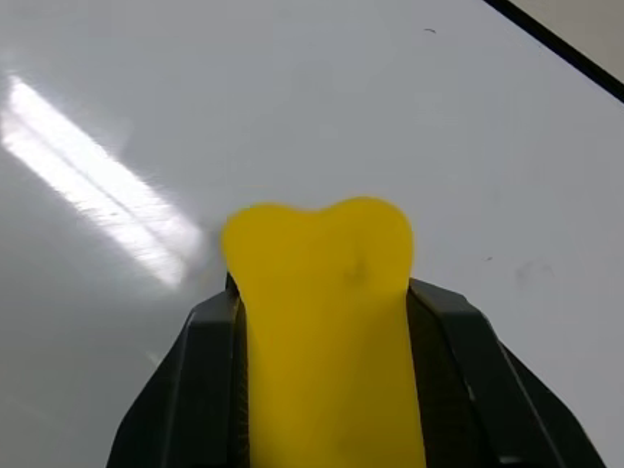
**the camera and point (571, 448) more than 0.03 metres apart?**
Yes

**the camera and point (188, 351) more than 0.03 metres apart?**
Yes

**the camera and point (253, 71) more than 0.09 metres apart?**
Yes

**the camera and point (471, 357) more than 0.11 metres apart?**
No

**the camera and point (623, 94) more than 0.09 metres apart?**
Yes

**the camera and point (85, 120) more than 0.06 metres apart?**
Yes

